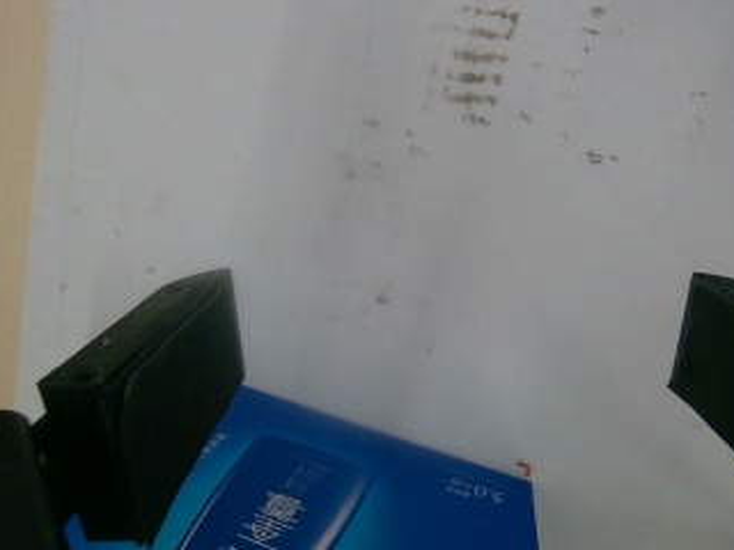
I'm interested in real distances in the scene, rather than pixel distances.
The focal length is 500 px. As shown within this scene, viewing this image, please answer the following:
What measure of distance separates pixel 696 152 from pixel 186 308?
26.8cm

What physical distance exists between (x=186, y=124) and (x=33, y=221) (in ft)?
0.437

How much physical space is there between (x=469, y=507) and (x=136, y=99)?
0.309m

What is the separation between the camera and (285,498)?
235 millimetres

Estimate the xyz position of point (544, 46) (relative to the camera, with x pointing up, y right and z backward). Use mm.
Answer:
(121, 94, -256)

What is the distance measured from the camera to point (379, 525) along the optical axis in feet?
0.758

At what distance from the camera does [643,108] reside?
0.817ft

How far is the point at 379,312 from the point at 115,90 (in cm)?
21.4

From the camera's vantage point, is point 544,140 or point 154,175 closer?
point 544,140

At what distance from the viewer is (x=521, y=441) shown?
29.3 cm

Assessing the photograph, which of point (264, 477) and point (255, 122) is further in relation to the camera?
point (255, 122)

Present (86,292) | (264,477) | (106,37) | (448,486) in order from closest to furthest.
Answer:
(264,477)
(448,486)
(106,37)
(86,292)

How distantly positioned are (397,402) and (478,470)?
6.3cm

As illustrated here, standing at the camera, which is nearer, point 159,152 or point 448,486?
point 448,486

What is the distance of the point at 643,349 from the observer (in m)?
0.268

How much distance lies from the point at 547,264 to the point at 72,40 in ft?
1.050

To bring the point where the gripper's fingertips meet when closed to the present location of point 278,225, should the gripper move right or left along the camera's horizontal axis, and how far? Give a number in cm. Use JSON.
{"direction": "left", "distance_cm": 7.2}

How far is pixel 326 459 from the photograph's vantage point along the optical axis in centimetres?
27.1

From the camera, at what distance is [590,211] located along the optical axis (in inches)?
10.37

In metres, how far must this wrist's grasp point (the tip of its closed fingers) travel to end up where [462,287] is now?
0.179

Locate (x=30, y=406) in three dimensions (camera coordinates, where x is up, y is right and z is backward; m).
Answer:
(-0.096, -0.243, -0.381)

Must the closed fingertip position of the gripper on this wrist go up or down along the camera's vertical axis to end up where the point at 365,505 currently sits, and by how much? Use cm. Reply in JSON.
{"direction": "down", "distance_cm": 10.5}

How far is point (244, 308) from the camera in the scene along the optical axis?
32.4 cm

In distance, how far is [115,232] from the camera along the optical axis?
0.338 meters

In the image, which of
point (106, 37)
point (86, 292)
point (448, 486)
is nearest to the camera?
point (448, 486)

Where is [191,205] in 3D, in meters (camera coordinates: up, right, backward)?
(0.044, -0.109, -0.321)

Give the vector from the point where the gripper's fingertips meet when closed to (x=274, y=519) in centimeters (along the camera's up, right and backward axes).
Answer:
(-10.0, -6.0, -10.9)
